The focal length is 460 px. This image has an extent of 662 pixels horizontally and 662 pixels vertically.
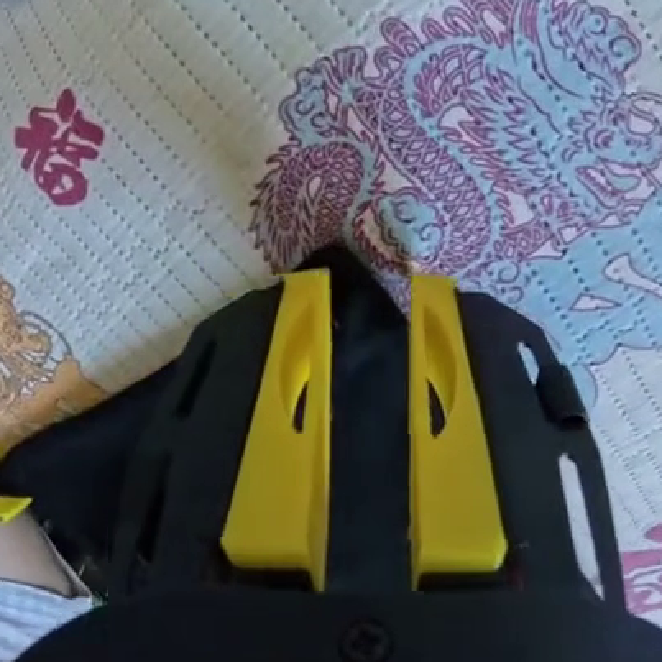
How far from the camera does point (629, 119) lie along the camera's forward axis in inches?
4.60

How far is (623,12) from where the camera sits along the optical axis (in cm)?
10.1

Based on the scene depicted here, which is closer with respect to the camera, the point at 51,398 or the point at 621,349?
the point at 621,349

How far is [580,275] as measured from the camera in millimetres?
147

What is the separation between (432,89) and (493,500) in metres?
0.118

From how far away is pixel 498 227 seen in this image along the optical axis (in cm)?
14.5

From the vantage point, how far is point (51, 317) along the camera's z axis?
21.0 centimetres

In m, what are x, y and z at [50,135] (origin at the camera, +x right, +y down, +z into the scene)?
(-0.118, -0.077, 0.160)

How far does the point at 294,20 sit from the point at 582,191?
0.358 ft

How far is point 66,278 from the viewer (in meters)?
0.196

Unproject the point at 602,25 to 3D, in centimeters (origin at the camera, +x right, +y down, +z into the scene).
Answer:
(8.2, -9.2, 10.5)

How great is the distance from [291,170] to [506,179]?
7.2 centimetres

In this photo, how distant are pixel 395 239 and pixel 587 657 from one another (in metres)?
0.134

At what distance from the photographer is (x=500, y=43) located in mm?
116

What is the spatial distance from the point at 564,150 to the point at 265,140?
99 mm

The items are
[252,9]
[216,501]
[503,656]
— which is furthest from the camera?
[252,9]

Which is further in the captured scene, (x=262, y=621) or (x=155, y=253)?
(x=155, y=253)

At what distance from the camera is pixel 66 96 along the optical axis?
0.151m

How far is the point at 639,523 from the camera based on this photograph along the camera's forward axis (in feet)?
0.661

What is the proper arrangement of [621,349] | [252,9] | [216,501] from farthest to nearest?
[621,349]
[252,9]
[216,501]

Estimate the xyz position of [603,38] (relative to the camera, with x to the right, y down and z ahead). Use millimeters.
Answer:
(83, -88, 107)

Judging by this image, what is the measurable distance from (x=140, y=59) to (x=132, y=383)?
0.149m

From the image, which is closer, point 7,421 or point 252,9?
point 252,9
